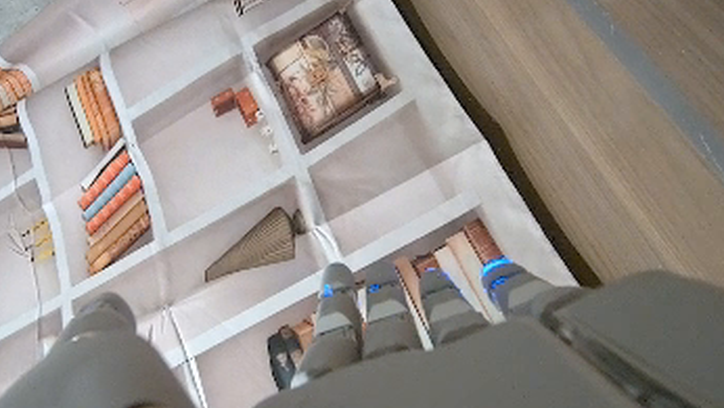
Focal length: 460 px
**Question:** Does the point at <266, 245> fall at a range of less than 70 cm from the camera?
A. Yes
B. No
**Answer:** A.

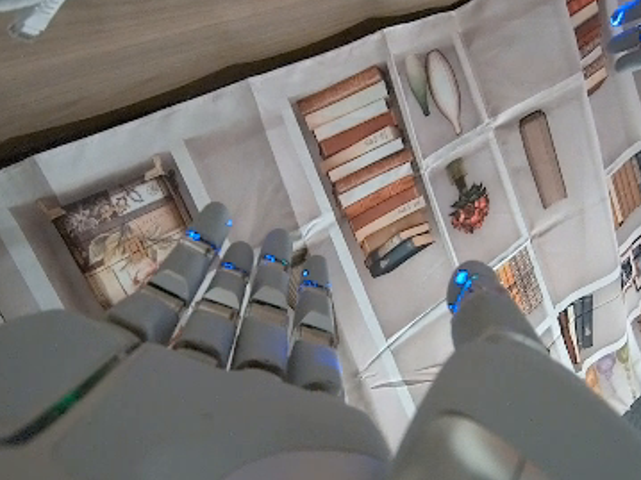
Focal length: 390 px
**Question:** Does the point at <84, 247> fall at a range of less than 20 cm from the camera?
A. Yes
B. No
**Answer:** B.

